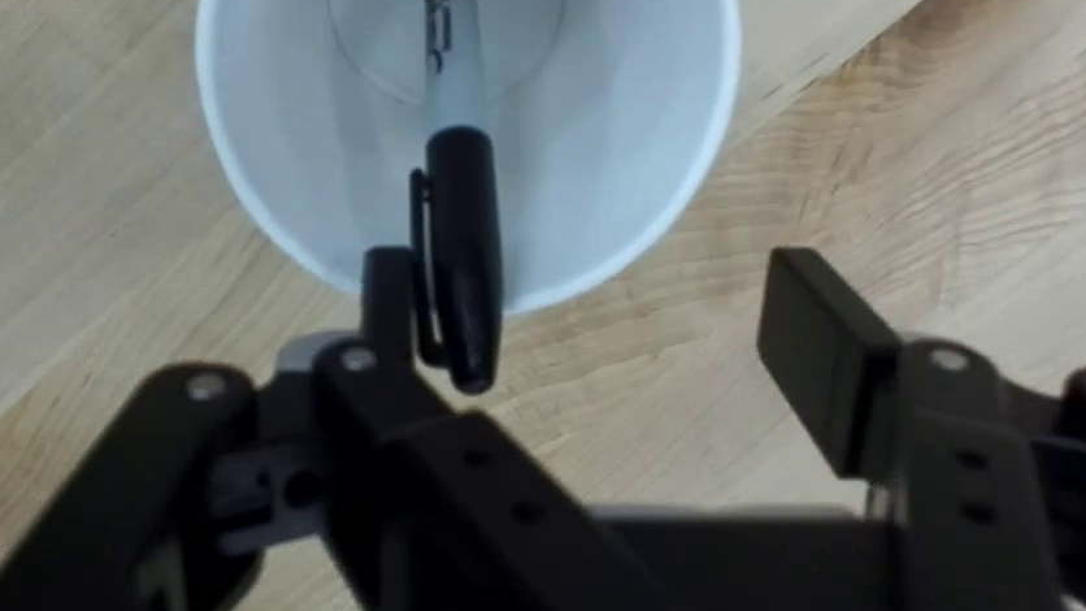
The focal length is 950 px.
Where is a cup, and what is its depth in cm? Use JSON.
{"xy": [608, 7], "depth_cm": 20.7}
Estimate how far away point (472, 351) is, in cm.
15.0
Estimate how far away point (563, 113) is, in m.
0.21
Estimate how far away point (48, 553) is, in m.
0.09
